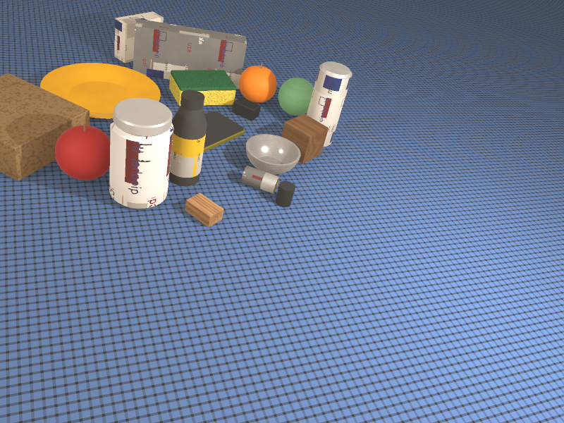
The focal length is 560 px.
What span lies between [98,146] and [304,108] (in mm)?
391

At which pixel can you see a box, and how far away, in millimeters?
(32, 125), 728 millimeters

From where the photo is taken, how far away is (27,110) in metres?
0.754

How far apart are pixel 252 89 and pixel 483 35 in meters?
0.954

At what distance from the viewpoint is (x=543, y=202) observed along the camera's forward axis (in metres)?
0.946

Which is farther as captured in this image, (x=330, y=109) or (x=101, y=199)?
(x=330, y=109)

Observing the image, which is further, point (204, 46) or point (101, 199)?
point (204, 46)

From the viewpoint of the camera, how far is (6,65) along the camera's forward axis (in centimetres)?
93.5

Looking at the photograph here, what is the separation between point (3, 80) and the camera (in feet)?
2.622

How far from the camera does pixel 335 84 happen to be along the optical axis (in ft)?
2.820

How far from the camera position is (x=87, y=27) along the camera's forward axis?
3.656 ft

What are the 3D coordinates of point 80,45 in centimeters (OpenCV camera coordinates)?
(-37.9, -31.3, 104.6)

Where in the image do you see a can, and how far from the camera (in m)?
(329, 96), 0.872 m

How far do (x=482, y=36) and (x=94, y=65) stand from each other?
1143 mm

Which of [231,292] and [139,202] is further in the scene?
[139,202]

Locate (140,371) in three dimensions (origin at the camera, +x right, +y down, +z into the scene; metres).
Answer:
(-0.137, 0.155, 0.539)

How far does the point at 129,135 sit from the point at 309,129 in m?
0.316

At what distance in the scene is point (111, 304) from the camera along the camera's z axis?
1.950 feet

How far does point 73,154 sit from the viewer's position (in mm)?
698

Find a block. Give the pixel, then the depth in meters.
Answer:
(306,136), 0.858 meters
